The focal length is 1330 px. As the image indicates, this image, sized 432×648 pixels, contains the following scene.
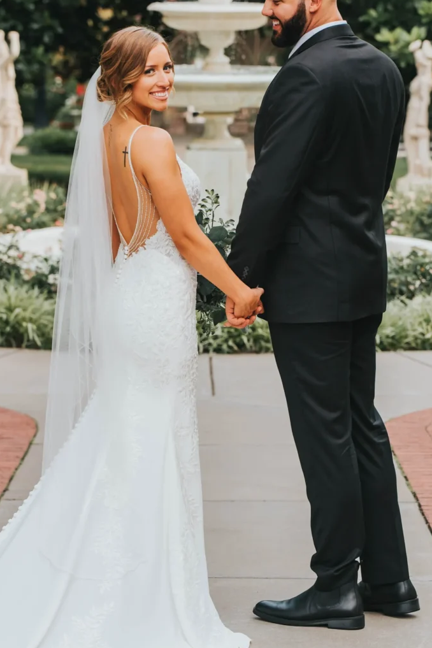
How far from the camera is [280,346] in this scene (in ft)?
14.2

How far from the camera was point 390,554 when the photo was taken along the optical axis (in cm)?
449

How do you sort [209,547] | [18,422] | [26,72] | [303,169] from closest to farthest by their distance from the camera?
[303,169] < [209,547] < [18,422] < [26,72]

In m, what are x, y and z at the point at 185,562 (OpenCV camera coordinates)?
(-0.10, 0.74, 4.18)

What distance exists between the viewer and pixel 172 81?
13.8 feet

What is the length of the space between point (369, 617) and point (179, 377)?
1062 millimetres

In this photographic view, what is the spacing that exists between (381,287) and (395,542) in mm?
870

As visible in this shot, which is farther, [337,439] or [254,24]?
[254,24]

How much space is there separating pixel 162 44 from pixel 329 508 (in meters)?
1.58

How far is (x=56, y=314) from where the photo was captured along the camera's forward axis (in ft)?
14.3

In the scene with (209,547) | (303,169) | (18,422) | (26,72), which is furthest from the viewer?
(26,72)

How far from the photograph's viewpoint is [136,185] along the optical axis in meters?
4.14

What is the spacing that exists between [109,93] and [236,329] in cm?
530

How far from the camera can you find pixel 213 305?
14.7 ft

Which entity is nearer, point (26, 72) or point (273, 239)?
point (273, 239)

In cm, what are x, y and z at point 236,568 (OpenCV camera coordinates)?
(8, 91, 498)

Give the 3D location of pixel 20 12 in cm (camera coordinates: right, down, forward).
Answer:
(-253, -403, 1708)

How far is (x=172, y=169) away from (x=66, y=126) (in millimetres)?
37090

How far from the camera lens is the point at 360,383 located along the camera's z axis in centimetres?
443

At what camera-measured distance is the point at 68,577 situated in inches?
161

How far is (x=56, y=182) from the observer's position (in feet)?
72.9

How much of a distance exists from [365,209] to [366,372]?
56 cm
